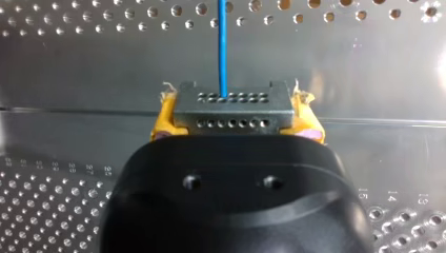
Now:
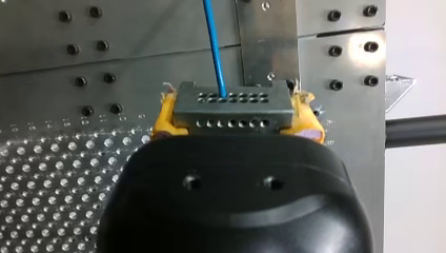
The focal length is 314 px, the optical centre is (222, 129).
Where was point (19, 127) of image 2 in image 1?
hidden
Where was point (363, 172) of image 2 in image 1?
out of view
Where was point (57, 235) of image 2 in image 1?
out of view
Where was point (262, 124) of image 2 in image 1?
moved
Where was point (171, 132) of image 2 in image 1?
moved
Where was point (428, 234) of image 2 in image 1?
out of view
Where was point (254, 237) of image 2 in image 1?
on the gripper
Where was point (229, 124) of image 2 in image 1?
moved
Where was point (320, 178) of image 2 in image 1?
on the gripper
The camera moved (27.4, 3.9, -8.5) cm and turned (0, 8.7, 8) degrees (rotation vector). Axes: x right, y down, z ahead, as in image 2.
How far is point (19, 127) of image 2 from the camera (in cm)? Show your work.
In image 1: hidden, so can't triangulate
Depth by eye ≈ 33.4 cm
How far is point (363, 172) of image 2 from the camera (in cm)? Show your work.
In image 1: out of view, so can't triangulate
Depth by eye ≈ 31.1 cm
